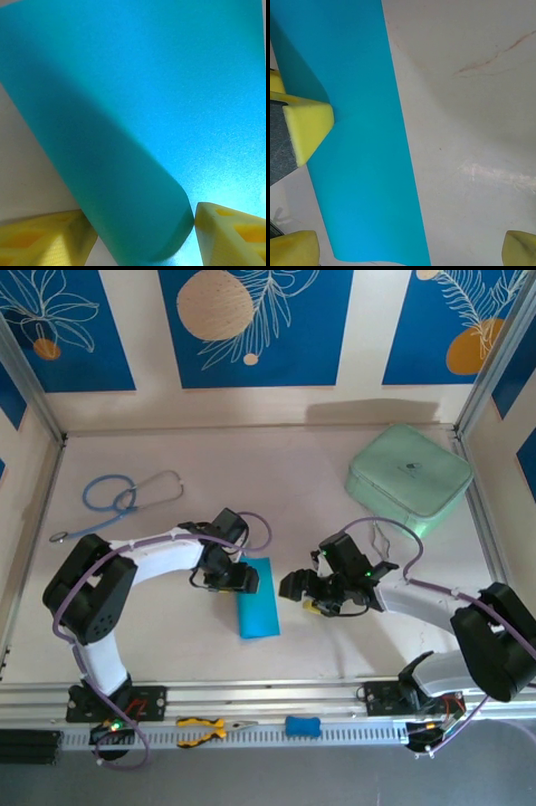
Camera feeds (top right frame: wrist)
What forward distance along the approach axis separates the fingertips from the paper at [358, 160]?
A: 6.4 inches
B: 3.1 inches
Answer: B: 3.1 inches
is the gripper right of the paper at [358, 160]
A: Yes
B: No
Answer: A: Yes
